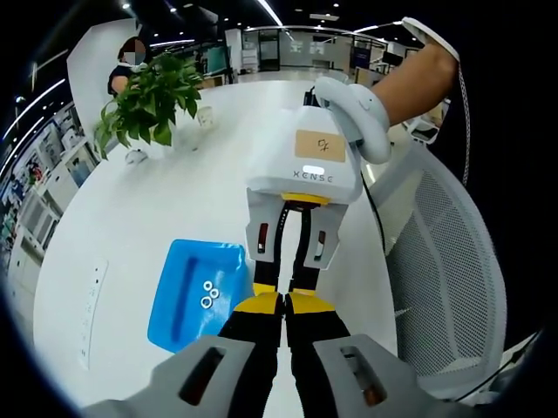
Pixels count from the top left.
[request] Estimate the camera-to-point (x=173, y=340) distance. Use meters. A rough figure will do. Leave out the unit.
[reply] 0.18
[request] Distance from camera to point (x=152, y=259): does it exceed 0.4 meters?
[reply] No
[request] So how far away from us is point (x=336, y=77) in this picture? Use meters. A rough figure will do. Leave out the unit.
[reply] 0.85
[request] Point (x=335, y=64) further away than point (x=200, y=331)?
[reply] Yes
